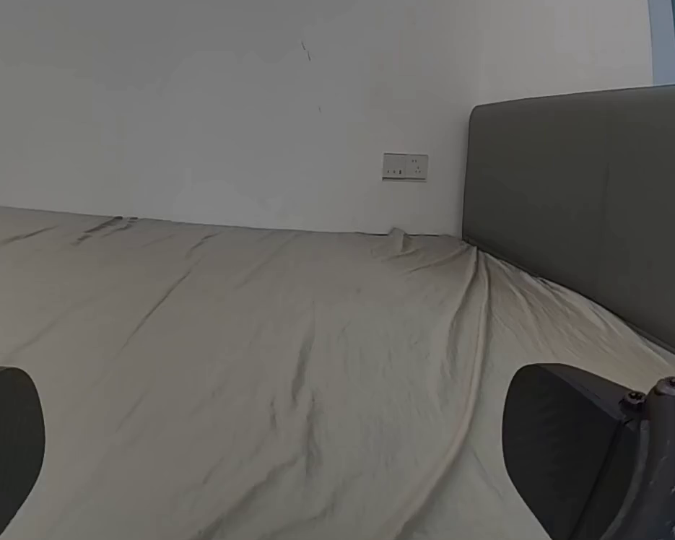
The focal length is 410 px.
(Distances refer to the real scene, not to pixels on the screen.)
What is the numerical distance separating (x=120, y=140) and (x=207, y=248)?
554mm

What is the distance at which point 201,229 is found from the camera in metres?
1.328

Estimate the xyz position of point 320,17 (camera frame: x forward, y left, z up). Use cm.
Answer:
(124.3, 3.8, 87.4)

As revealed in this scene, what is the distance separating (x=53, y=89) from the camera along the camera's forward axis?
113.4 centimetres

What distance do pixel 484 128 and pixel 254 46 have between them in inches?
33.93

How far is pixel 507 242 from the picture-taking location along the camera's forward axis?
1.243 m

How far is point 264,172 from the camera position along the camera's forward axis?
138.8 cm

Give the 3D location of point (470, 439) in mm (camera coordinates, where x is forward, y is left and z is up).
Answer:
(491, -170, -220)

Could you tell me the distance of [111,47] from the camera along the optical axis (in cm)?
113.1

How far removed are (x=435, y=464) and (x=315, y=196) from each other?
1135 millimetres

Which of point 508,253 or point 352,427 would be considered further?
point 508,253

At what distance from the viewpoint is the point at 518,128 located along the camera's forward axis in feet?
3.707

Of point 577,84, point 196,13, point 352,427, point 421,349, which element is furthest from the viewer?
point 196,13

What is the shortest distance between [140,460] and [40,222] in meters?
1.126

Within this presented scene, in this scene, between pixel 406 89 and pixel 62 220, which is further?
pixel 406 89

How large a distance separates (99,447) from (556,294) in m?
1.004

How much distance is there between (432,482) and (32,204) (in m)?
1.573

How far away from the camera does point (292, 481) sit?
411mm

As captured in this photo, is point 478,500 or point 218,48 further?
point 218,48

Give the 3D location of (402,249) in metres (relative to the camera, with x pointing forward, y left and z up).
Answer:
(1.341, -0.213, 0.063)

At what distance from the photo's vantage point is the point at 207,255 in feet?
3.587

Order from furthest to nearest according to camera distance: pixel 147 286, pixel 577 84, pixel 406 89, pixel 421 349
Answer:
pixel 406 89 → pixel 577 84 → pixel 147 286 → pixel 421 349

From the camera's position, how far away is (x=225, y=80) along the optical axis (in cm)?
125.6
